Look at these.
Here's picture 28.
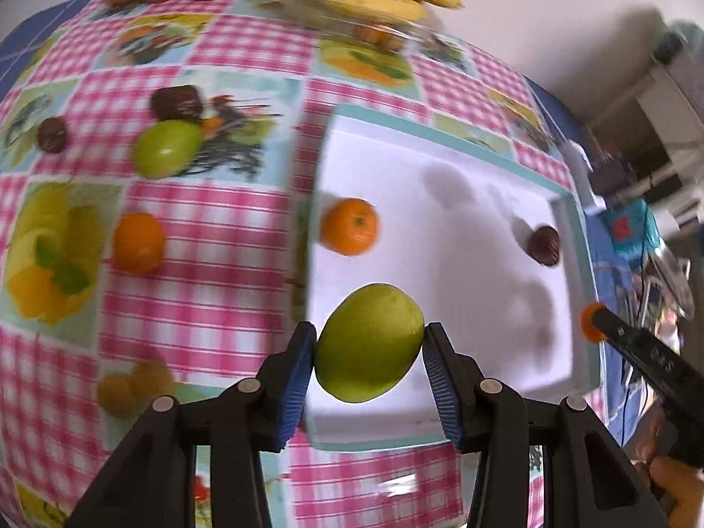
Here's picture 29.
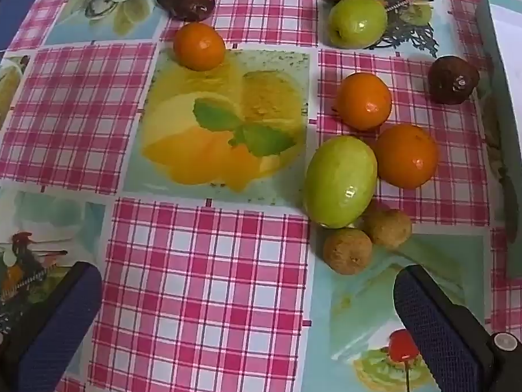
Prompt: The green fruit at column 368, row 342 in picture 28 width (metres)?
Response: 0.036 metres

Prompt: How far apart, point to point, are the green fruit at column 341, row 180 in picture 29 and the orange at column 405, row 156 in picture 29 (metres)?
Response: 0.043 metres

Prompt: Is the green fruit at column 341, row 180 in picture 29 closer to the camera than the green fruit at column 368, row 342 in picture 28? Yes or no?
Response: no

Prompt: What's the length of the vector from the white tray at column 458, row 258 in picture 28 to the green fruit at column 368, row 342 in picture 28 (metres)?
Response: 0.153 metres

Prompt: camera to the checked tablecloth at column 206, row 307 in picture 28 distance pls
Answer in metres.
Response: 0.157 metres

